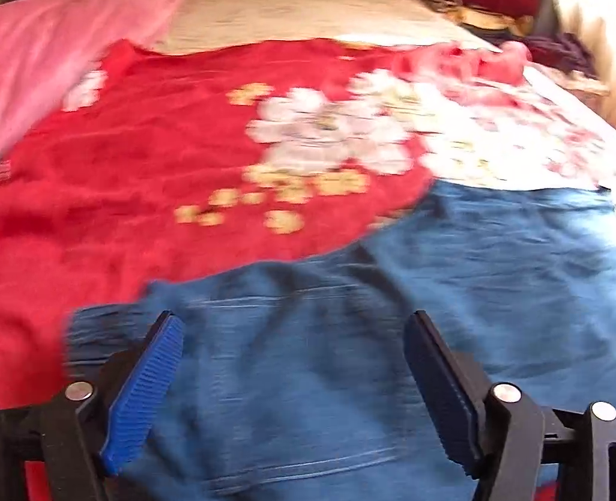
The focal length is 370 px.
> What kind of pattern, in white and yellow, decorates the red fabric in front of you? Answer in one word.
Floral
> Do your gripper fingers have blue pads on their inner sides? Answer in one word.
Yes
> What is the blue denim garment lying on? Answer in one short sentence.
The blue denim garment is lying on a red fabric with flowers on it.
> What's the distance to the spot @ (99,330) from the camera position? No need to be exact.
about 15 cm
